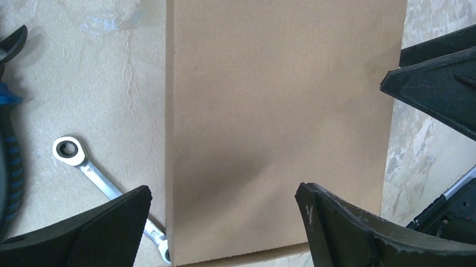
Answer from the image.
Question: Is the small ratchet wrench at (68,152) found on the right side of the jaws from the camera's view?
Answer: no

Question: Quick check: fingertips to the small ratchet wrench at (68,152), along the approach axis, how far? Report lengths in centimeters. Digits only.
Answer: 4

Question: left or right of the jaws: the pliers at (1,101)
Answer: left

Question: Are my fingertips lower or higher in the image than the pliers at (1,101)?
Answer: lower

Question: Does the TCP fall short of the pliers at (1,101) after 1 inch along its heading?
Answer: yes

